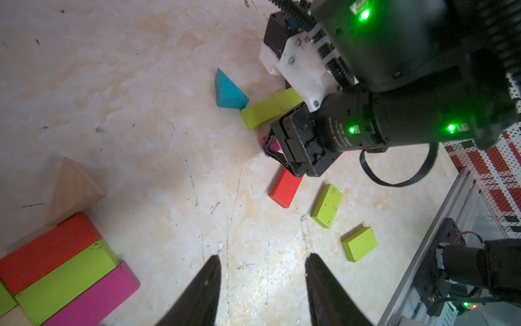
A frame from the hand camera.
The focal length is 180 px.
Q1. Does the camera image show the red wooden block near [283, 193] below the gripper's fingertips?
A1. No.

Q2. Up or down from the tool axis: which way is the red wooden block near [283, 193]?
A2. Move the gripper down.

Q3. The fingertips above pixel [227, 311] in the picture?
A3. Yes.

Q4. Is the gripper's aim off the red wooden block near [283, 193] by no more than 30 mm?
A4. No

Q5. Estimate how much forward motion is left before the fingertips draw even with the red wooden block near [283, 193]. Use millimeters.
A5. 152 mm in the pointing direction.

